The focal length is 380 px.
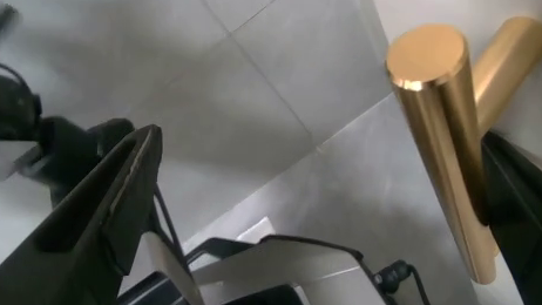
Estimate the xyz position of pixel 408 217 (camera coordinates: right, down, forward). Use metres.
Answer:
(0.260, 0.123, 0.717)

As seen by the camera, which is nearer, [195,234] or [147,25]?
[147,25]

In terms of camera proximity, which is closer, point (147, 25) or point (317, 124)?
point (147, 25)

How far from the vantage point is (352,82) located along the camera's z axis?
779 millimetres

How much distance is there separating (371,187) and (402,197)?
0.069 metres

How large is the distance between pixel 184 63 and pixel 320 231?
42.2 centimetres

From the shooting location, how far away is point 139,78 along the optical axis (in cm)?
64.3

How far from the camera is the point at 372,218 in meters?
0.750

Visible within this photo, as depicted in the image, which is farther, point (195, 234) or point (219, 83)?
point (195, 234)

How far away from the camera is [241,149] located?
32.42 inches

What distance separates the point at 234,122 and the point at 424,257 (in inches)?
17.06

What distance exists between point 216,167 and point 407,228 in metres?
0.410

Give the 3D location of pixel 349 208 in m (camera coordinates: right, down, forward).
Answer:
(0.160, 0.114, 0.785)

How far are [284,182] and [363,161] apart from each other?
18.9 centimetres

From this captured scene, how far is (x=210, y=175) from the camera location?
854 millimetres

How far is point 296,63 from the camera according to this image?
70.8 centimetres

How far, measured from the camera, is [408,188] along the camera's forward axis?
0.745 m

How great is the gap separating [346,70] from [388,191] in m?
0.255

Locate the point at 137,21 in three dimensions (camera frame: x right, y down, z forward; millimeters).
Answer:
(-198, -195, 576)

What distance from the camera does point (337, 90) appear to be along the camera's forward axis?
2.569ft

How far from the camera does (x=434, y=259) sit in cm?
66.4
